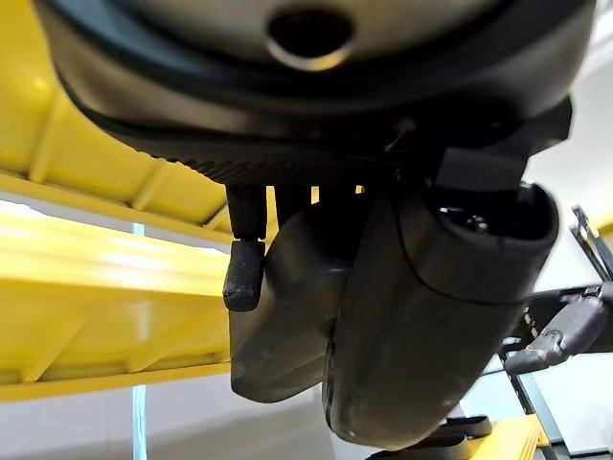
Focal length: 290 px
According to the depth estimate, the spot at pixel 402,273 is 6.2 centimetres from the camera.
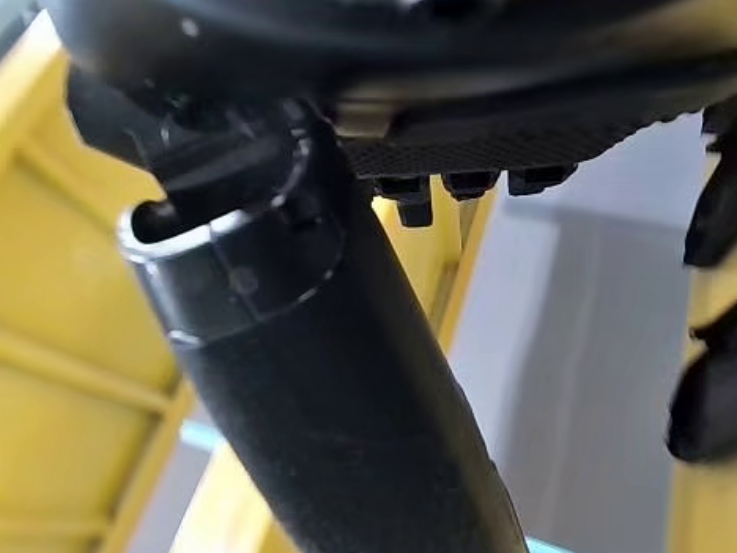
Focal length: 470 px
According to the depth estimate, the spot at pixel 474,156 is 7.8 centimetres from the camera.
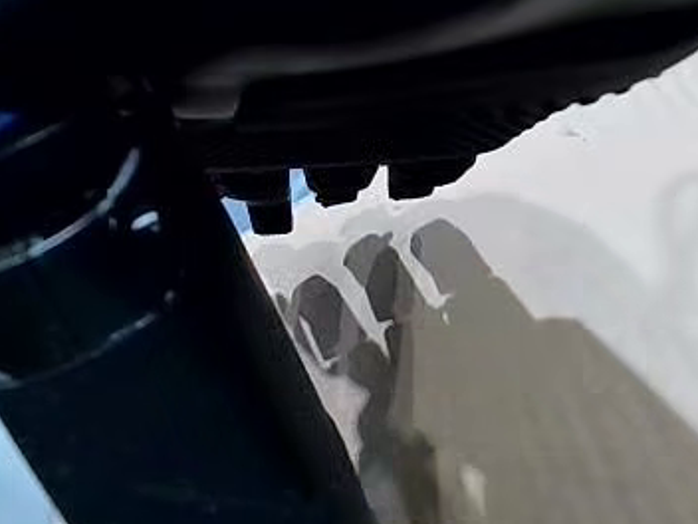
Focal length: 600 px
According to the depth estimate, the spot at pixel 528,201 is 18.8 centimetres from the camera.
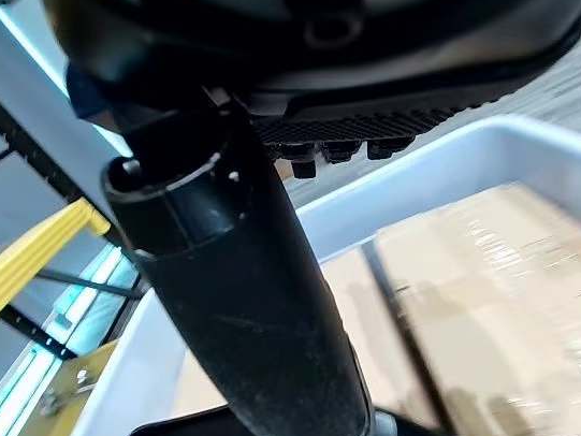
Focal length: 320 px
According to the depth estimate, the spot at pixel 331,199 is 38.0 centimetres from the camera.
